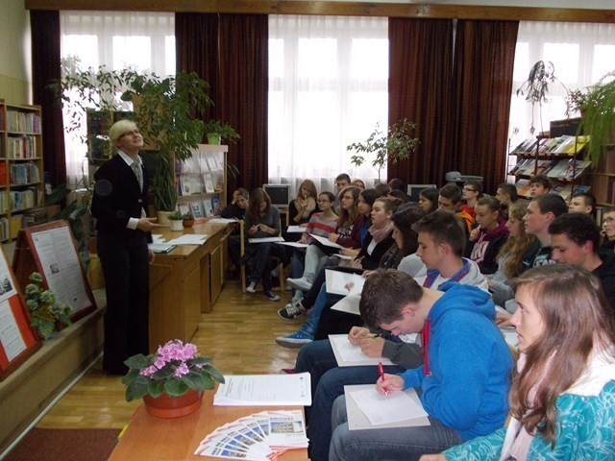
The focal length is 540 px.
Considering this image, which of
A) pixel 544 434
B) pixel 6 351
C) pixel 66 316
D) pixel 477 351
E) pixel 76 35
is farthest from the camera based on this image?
pixel 76 35

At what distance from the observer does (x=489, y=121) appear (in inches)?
299

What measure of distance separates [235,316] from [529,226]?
103 inches

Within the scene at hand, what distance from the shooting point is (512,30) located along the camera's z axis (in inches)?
291

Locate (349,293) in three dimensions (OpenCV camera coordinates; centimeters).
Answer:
(26, 39, 328)

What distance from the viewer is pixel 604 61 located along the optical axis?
757 cm

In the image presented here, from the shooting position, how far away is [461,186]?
717 cm

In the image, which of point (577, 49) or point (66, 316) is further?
point (577, 49)

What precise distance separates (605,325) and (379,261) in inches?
108

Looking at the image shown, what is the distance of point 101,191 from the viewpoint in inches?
122

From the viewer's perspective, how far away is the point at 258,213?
5.80 meters

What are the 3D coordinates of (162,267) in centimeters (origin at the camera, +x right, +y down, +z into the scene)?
(-99, 25, 365)

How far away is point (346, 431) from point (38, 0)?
7.49 meters

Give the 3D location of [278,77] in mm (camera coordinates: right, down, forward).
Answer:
(-410, -2142, 7488)

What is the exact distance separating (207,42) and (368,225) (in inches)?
167

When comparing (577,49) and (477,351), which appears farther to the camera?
(577,49)

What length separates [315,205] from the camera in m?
6.36

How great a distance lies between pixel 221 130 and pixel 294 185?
1627 millimetres

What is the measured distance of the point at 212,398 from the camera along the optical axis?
185cm

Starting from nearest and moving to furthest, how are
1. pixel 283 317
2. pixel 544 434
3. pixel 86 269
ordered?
1. pixel 544 434
2. pixel 86 269
3. pixel 283 317

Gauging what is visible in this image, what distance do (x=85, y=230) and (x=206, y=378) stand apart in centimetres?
262

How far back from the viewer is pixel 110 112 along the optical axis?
16.8 ft

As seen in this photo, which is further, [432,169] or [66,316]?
[432,169]
